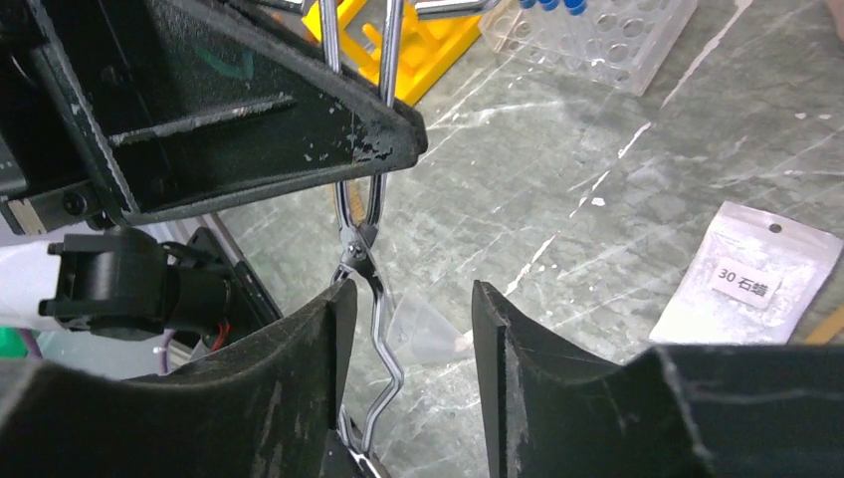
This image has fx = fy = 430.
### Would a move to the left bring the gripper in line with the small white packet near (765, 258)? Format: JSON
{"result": false}

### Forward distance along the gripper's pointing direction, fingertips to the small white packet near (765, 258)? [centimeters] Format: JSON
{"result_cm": 6.3}

